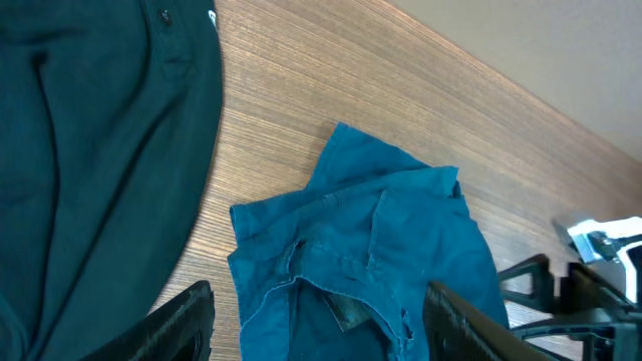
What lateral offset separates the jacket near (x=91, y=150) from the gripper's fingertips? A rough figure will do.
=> left: 16 cm
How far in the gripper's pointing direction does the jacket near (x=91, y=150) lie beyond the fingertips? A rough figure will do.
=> approximately 14 cm
